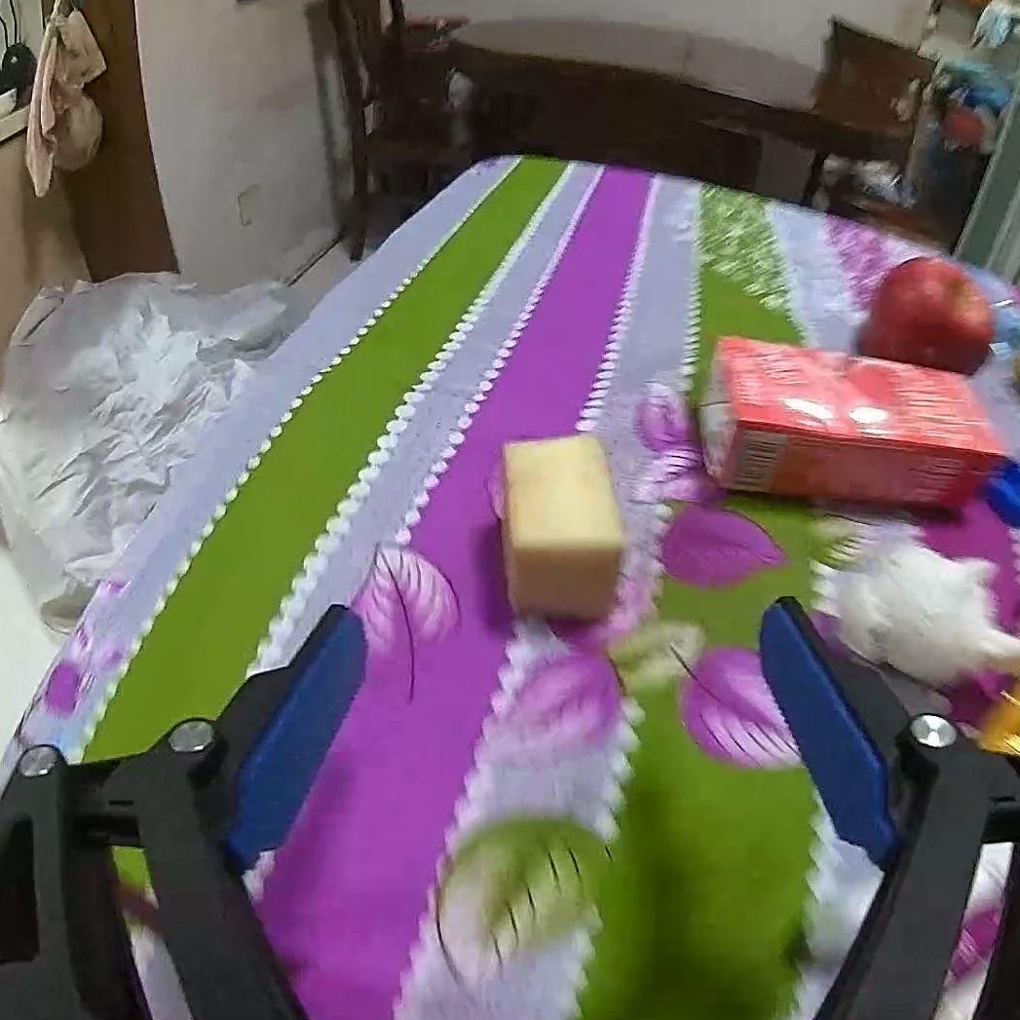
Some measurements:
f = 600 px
[request] What width must the gripper clear to close on the tan block, in inches?
[reply] 1.4 inches
[request] Which of the tan block and the red carton is at the front, depth-wise?
[reply] The tan block
[request] Before I go further, how long is the tan block, in inches?
[reply] 2.4 inches
[request] Depth reading at the white plastic bag, in inches?
[reply] 34.6 inches
